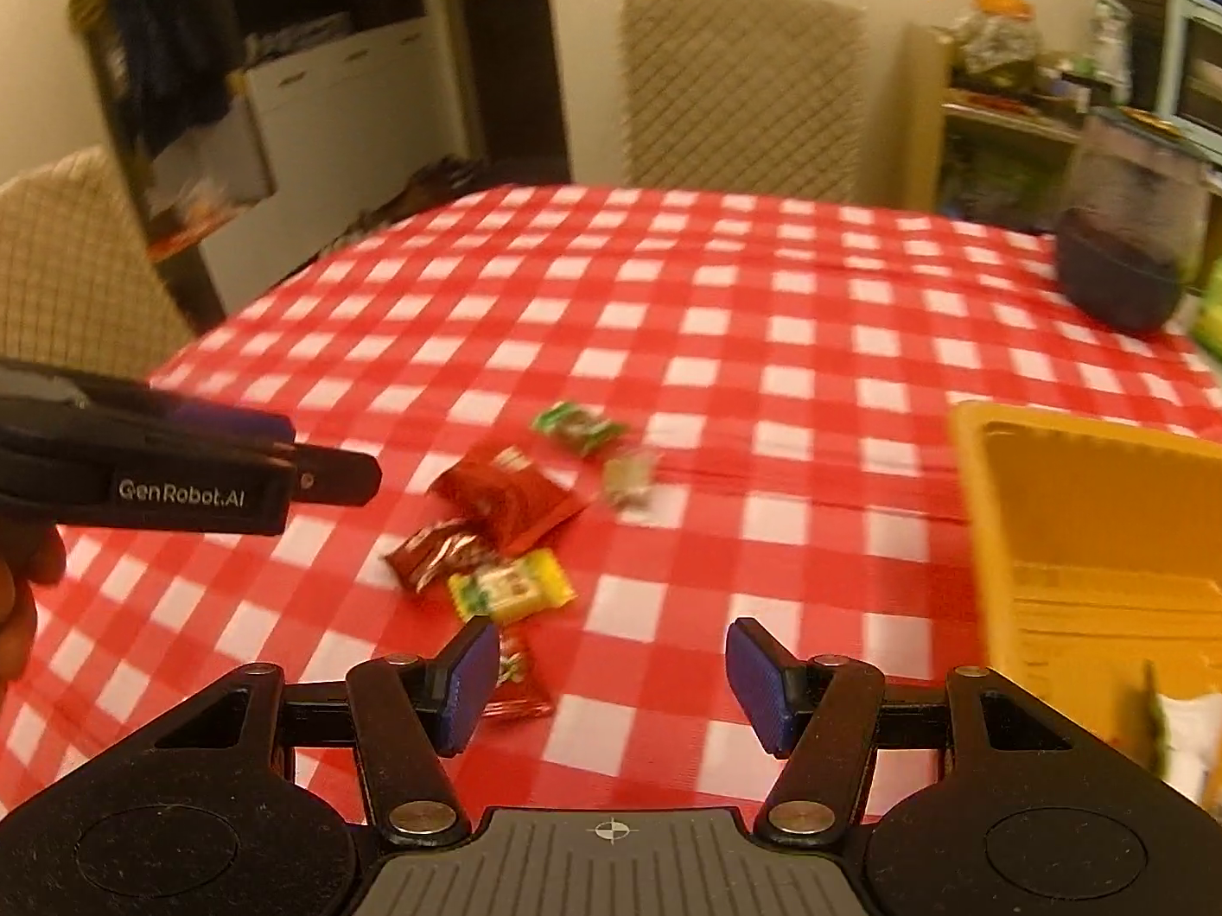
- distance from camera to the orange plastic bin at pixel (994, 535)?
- 18.1cm
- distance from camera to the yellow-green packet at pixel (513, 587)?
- 25.4cm
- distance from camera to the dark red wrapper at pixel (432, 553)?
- 26.6cm
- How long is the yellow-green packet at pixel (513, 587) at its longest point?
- 4.7cm
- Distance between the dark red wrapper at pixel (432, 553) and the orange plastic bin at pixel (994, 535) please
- 21.6cm
